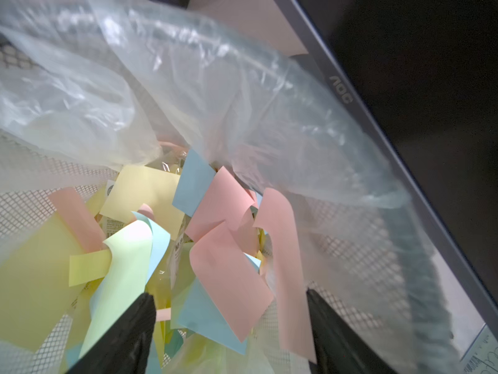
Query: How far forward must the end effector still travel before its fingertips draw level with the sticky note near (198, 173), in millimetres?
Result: Close to 108mm.
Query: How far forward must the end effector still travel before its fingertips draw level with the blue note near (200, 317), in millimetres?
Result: Close to 33mm.
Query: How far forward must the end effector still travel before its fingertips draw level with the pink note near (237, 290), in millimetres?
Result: Close to 54mm.
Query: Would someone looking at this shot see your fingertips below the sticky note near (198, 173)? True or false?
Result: True.
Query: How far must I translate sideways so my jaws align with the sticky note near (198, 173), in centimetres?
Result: For the sticky note near (198, 173): 2.6cm left.
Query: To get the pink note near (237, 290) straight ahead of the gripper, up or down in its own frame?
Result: Move down.
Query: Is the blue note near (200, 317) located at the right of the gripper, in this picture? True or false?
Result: false
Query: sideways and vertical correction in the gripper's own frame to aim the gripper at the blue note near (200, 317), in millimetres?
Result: Go 19mm left and 62mm down.
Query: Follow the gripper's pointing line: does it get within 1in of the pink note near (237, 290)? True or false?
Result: false
